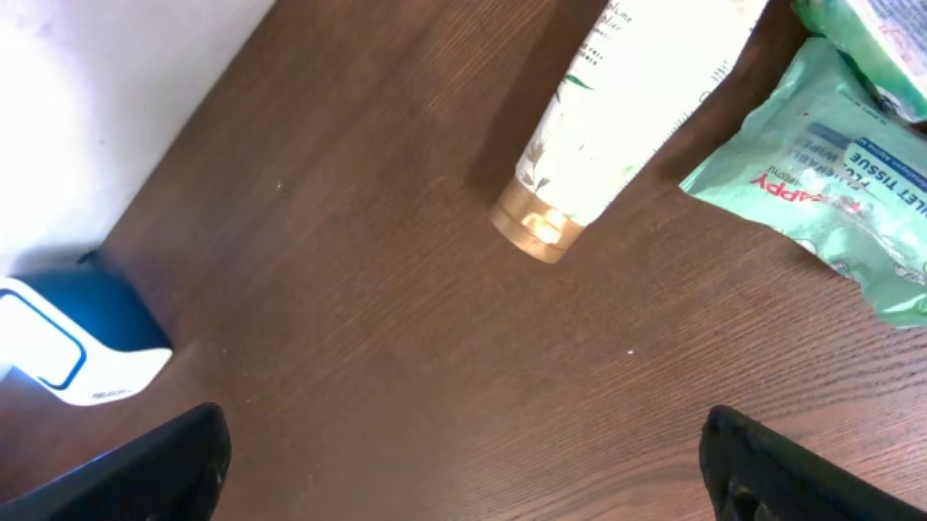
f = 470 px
If this picture were rotated 90 degrees clockwise, which of the tube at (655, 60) or the packet at (816, 172) would be further left?
Answer: the packet
From the camera's viewpoint, would 'go right of the packet at (816, 172)' be a good hint for finding the tube?
Answer: no
A mislabeled point sits on the tube although it was supposed to mark the packet at (816, 172). Is the mistake an offset to the left or right?
Answer: left
If y grows downward from the top of the photo, does the tube have a bigger y than the packet at (816, 172)?
Answer: no
